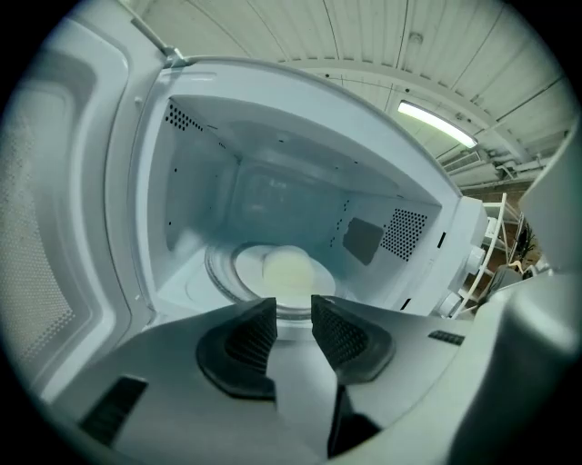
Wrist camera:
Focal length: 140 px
Could you estimate how far the spot at (368, 202) is from the camera?
25.1 centimeters
Could you estimate how far the spot at (241, 294) is from the camera?
13.3 centimeters
Could you estimate how far the spot at (207, 217) is from the camera?
23.2 centimeters
Could you estimate how far the spot at (216, 170) is from the camera?
21.2 centimeters
Could you estimate how far the spot at (365, 189) is from the camera?
24.2 centimeters
Could you estimate how far the spot at (398, 271) is from the camera?
15.7 centimeters
Quick one: depth of the spot at (205, 255)?
18.0 centimeters
